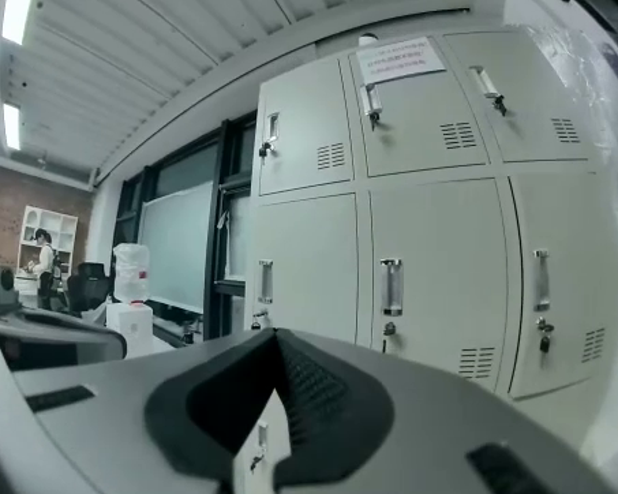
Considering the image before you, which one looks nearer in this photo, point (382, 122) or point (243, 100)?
point (382, 122)

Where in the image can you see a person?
(47, 253)

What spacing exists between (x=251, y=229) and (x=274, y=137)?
28.1 cm

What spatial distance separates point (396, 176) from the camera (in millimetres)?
408

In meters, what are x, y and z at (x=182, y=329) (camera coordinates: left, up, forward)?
(1.352, -0.937, 1.928)

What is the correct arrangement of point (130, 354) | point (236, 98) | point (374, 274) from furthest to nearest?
point (236, 98), point (130, 354), point (374, 274)

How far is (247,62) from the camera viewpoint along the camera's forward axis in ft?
3.951

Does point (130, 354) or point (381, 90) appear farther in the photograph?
point (130, 354)

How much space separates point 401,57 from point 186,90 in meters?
2.091

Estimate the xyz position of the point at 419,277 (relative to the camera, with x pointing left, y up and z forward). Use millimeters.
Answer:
(-210, -60, 377)

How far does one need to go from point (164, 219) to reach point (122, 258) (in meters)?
1.020

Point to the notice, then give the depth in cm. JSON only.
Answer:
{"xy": [401, 57], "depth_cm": 41.0}

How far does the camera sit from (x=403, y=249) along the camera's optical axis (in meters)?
0.394

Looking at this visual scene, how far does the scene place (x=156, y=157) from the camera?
216.9cm

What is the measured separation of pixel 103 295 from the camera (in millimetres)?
1573

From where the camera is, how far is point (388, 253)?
0.404m

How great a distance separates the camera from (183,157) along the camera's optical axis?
83.17 inches

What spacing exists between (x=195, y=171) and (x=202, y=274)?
1.176m

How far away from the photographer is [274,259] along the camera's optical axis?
503mm
